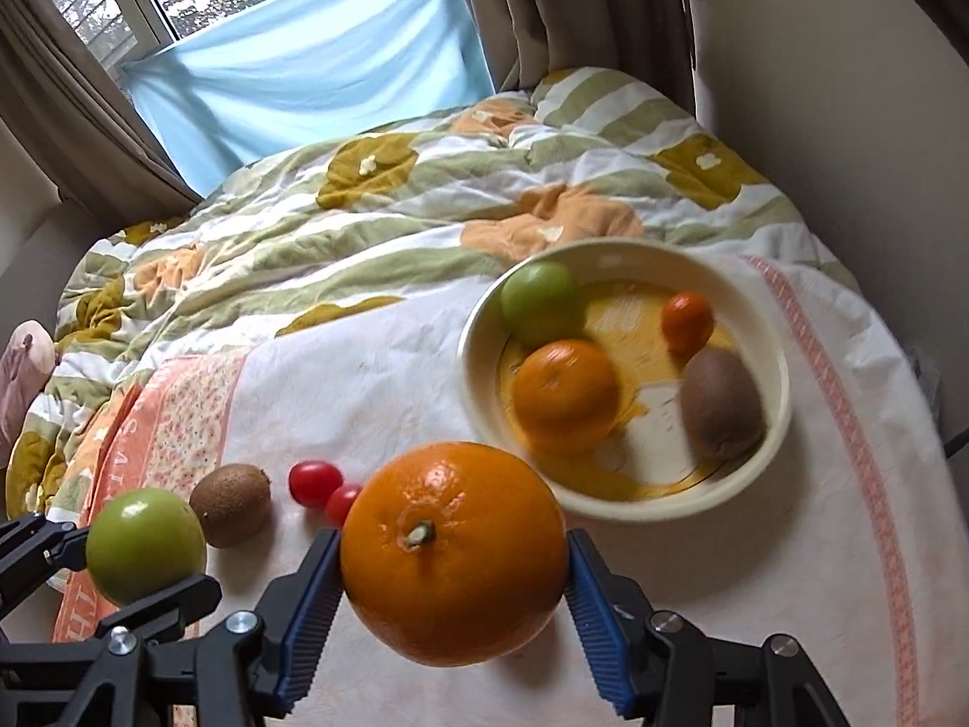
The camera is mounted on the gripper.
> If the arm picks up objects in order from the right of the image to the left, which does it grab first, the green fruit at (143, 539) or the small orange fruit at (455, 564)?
the small orange fruit
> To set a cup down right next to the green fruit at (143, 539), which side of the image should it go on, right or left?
left
